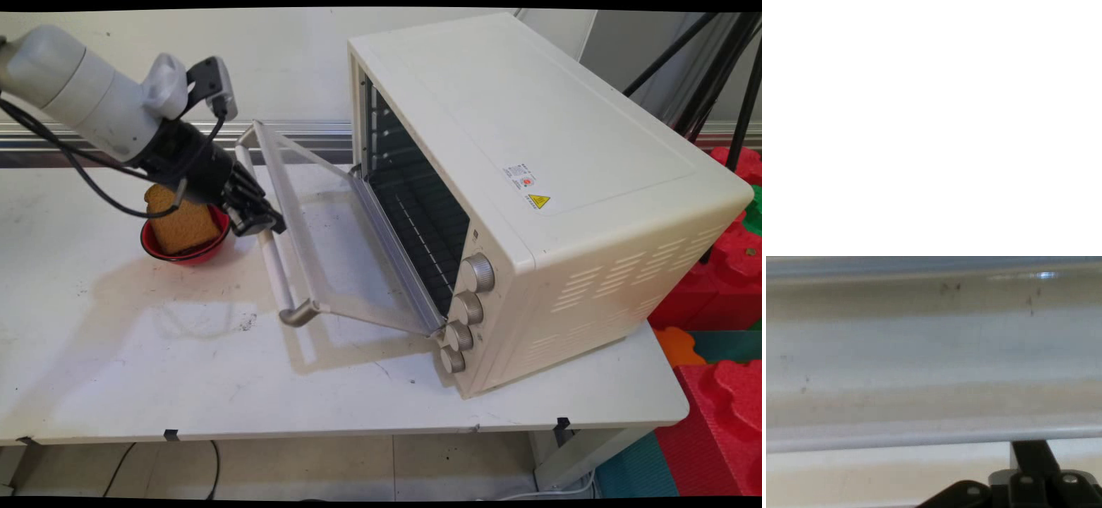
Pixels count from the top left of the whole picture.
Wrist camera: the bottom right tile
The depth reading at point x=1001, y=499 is 13.4 cm.
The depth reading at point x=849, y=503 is 37.2 cm.
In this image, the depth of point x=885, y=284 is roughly 41.6 cm.
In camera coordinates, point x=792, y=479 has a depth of 37.8 cm.
